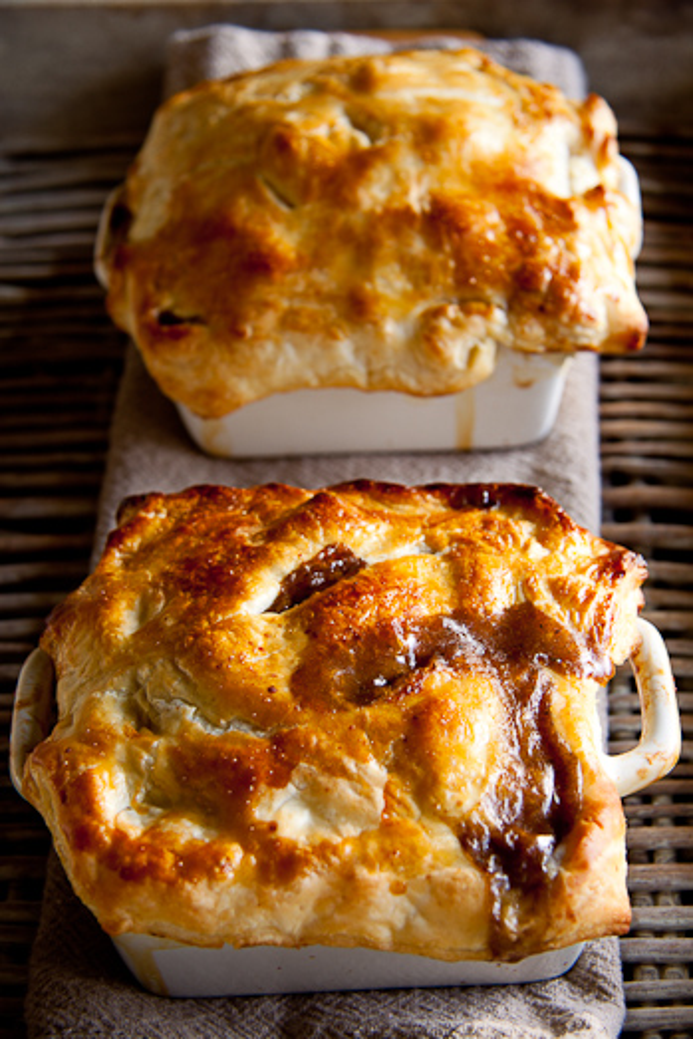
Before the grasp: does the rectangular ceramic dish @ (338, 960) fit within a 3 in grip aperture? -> No.
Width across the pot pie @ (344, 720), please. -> 5.7 in.
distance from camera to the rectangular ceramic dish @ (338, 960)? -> 19.4 in.
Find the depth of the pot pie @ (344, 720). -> 19.2 in.
